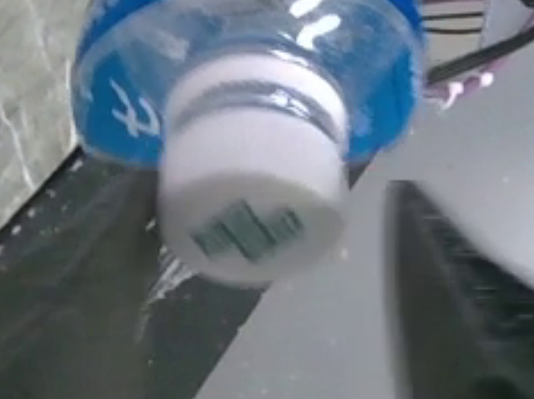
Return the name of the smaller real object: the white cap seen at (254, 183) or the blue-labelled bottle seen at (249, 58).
The white cap

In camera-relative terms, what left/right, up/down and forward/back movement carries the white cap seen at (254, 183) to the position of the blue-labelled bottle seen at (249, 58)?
Left: 1 millimeter / up: 19 millimeters / forward: 12 millimeters

